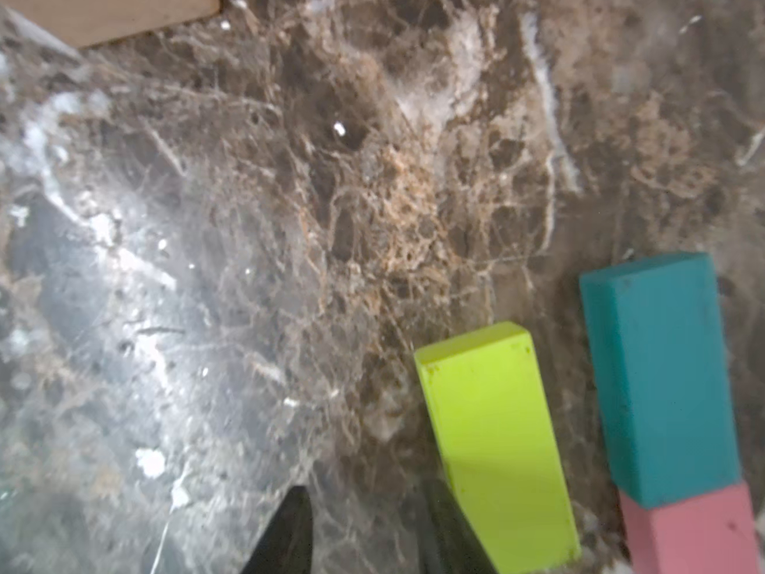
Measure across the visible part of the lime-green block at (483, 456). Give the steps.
Actual span ≈ 3.1 cm
Opposite edges: (443, 467), (555, 438)
Span in pixels = √((555 - 443)² + (467 - 438)²) = 116 px
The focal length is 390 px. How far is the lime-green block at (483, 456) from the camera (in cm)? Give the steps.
Depth = focal length × actual span / span in pixels = 390 × 3.1 / 116 = 10.4 cm
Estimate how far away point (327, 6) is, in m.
0.105
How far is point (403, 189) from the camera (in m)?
0.111
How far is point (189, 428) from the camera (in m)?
0.114
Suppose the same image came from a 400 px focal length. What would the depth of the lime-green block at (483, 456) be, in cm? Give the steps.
Depth = focal length × actual span / span in pixels = 400 × 3.1 / 116 = 10.7 cm
